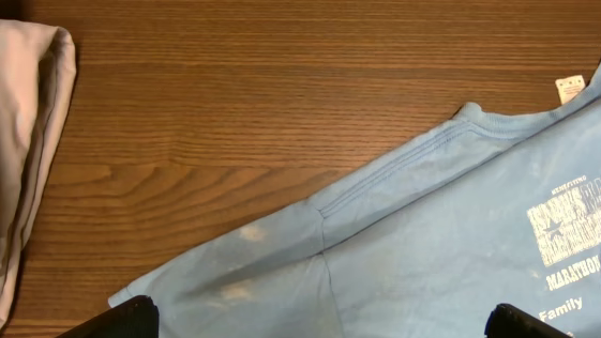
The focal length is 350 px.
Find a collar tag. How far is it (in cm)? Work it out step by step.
Position in the image: (568, 91)
Edges: (557, 92), (585, 83)
Apparent span = sqrt((585 - 557)^2 + (92 - 83)^2) = 29 px
Physical span: about 2.8 cm
Depth = focal length * physical span / apparent span = 350 * 2.8 / 29 = 33.8 cm
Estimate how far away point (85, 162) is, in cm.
28.4
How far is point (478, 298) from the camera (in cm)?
28.5
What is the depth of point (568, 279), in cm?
29.0
